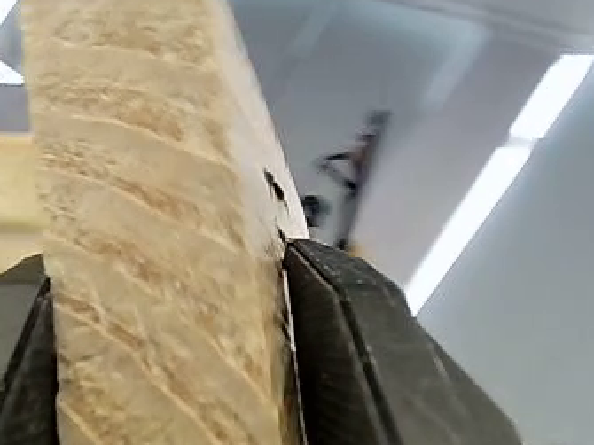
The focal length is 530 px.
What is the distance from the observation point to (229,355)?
66 millimetres

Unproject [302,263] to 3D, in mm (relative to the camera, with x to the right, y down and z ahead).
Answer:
(1, 6, 79)

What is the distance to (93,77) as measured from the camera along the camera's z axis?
0.076 meters

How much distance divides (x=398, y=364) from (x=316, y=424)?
0.047ft

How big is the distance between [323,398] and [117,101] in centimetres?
4.9

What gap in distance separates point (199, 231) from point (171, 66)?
0.025m

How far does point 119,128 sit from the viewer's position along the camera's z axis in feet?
0.241

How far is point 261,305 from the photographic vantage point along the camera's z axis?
2.68 inches

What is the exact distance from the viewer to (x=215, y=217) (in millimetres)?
70

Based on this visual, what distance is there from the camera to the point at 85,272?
0.069 meters

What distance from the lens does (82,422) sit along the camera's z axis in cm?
6.5

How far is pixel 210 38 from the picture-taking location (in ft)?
0.249

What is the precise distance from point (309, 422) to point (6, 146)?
7.4 centimetres

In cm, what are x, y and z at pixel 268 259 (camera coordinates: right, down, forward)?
(-0.4, 0.5, 7.7)

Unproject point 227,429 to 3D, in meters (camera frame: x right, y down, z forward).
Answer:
(-0.008, 0.025, 0.065)

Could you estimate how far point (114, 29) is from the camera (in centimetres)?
7.7
